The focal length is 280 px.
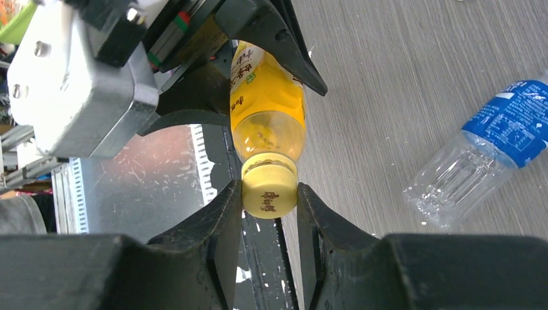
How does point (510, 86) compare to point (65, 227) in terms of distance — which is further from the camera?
point (65, 227)

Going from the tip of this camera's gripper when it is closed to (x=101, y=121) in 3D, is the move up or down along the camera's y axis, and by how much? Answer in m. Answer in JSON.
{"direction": "up", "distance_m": 0.028}

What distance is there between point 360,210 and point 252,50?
26.1 cm

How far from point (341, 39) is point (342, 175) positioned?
0.19 metres

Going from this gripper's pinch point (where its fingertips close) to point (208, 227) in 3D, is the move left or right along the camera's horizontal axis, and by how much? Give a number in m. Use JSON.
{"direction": "left", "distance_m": 0.017}

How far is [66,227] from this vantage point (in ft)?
2.17

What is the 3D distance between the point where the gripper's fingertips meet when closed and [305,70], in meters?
0.09

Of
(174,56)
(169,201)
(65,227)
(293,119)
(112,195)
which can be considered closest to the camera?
(174,56)

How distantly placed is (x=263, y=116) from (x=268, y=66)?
0.04 metres

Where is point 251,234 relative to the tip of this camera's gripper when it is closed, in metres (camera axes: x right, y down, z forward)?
(-0.035, 0.109, 0.296)

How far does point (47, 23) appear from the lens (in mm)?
84

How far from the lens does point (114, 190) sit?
58.8 cm

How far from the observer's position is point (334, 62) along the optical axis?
0.40 meters

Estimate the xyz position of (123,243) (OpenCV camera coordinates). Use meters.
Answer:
(-0.019, 0.011, 0.034)

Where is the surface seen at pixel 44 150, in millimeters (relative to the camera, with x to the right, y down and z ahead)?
(-77, -2, 92)

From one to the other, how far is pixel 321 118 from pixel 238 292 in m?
0.31

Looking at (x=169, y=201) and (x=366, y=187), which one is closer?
(x=366, y=187)

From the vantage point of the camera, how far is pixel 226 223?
0.09 metres

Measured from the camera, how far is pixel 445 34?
1.107 feet

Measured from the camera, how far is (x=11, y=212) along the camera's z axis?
842 mm

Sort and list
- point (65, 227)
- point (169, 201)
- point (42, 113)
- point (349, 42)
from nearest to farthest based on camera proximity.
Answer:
point (42, 113)
point (349, 42)
point (169, 201)
point (65, 227)

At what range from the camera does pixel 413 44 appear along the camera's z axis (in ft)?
1.16

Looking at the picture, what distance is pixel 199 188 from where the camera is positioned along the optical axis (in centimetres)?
49.0

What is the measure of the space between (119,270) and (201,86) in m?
0.17

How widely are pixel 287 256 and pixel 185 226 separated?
0.36 m

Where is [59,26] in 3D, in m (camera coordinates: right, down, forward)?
(-0.063, -0.038, 0.081)

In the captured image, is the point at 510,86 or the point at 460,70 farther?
the point at 460,70
